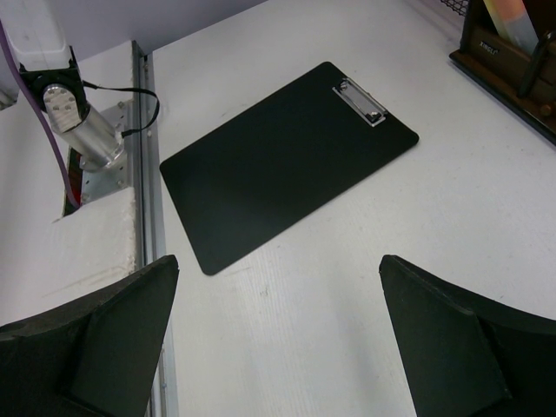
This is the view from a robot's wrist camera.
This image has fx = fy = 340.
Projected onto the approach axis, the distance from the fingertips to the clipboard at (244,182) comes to 25.0cm.
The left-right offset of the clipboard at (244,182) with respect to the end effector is 4.6cm to the left.
